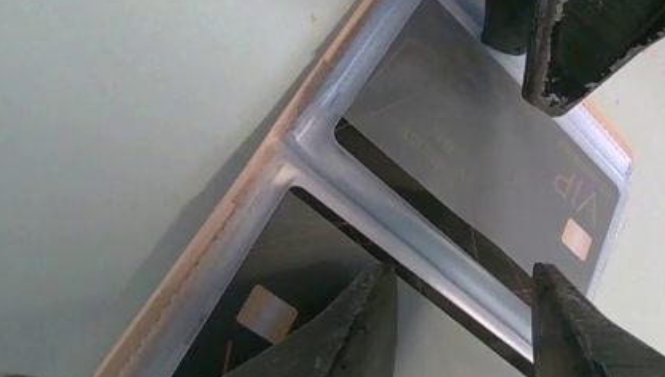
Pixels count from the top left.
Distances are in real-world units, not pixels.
From the spot at pixel column 241, row 225, how far is the spot at pixel column 519, row 72? Answer: 9.3 cm
What's the camera depth reading for the spot at pixel column 93, row 325? Answer: 13.4 cm
whats closer to the camera the spot at pixel column 519, row 72 or the spot at pixel column 368, row 131 Answer: the spot at pixel column 368, row 131
is the camera less than 10 cm away from the spot at pixel column 288, row 204 Answer: no
Does the spot at pixel column 72, row 303 lie beyond 20 cm of the camera? Answer: no
Less than 30 cm between the lens and the spot at pixel column 241, row 225? Answer: yes
I want to know how far the spot at pixel column 217, row 225 is from the camera. Answer: 14.8 cm
In three-dimensional space, how far apart are the spot at pixel column 72, row 303 and the spot at pixel column 217, row 225? Answer: 3.0 cm
